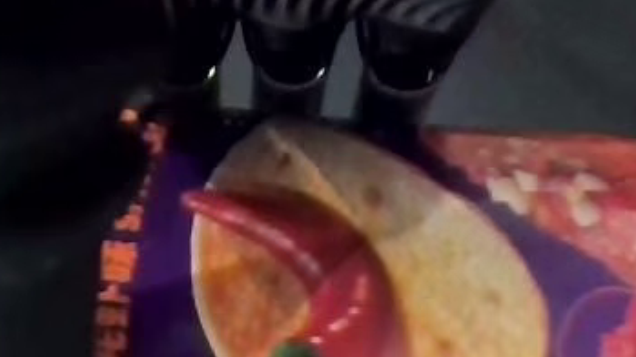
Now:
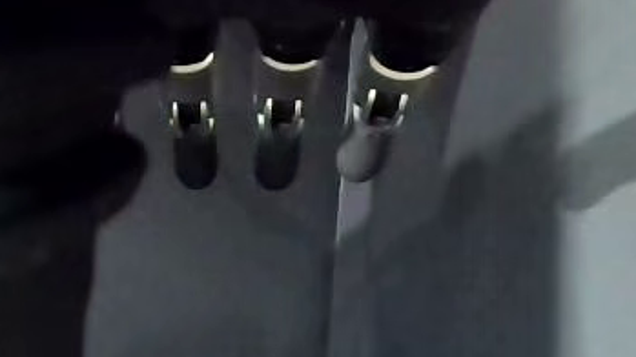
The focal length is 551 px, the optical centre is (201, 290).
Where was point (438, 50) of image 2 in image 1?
on the gripper
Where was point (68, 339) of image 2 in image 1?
on the gripper
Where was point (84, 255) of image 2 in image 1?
on the gripper
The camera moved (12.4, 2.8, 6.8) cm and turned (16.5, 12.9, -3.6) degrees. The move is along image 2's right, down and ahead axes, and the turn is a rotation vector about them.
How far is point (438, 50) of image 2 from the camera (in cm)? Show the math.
Same point in image 1: it moves with the camera, so can't triangulate
Estimated depth: about 11.1 cm
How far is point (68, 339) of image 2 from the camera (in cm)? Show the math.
Same point in image 1: it moves with the camera, so can't triangulate
Estimated depth: about 6.3 cm
